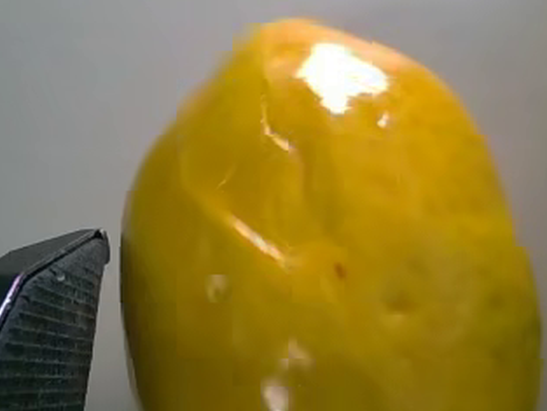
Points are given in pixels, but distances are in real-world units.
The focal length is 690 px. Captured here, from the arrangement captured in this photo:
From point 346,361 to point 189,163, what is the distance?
0.03 m

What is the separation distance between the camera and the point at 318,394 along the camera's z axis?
0.07 metres

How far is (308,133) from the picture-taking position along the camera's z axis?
7.7cm

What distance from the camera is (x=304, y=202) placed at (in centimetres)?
7.4

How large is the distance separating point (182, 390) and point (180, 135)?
0.101 feet

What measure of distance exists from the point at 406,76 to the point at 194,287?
38 mm

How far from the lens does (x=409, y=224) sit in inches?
2.84

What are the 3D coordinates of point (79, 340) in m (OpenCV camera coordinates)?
(-0.024, 0.017, 0.085)

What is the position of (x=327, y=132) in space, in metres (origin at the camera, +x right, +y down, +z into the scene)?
(0.006, -0.008, 0.077)

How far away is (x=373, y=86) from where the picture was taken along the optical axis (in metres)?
0.08

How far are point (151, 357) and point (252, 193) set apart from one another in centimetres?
2.2

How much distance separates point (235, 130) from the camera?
0.08 meters

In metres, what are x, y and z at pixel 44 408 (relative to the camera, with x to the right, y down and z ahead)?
(-0.025, 0.022, 0.074)

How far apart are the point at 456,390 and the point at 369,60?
4.2cm

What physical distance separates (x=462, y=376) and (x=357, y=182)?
0.02 m

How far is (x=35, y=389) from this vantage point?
7.1cm

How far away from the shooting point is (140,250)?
3.30 inches

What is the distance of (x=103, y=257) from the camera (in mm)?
96
